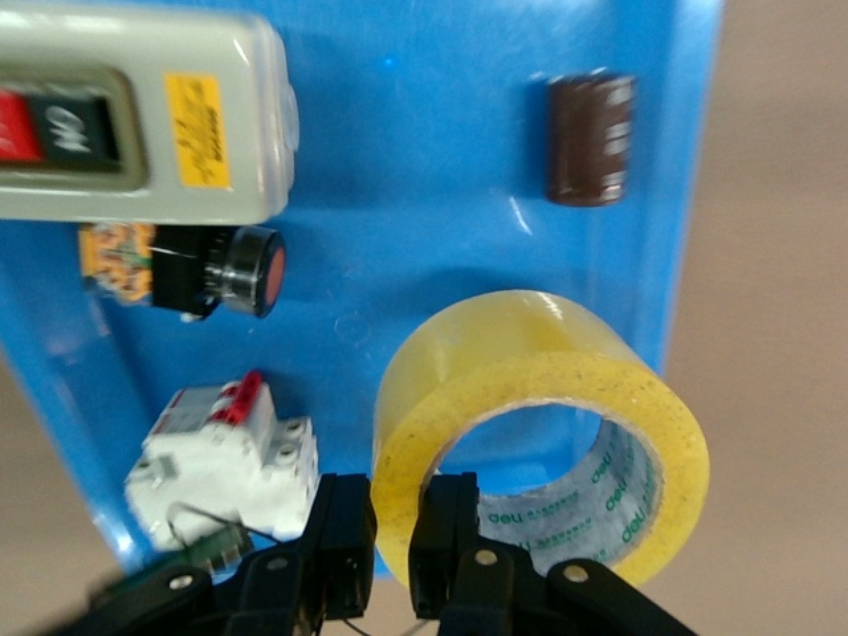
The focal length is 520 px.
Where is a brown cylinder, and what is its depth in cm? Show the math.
Position in the image: (590, 106)
Edges: (589, 206), (591, 76)
Size in the image = sqrt((591 - 589)^2 + (206 - 76)^2) = 130 px
True size: about 4.4 cm
Depth = focal length * true size / size in the image = 520 * 4.4 / 130 = 17.6 cm
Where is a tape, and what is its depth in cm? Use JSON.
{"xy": [501, 351], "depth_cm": 12.9}
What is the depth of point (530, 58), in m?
0.187
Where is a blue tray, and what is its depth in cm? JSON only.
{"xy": [419, 212], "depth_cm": 21.2}
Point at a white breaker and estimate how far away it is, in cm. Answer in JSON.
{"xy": [219, 456], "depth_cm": 21.9}
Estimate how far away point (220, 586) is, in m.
0.104
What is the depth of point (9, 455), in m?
0.263
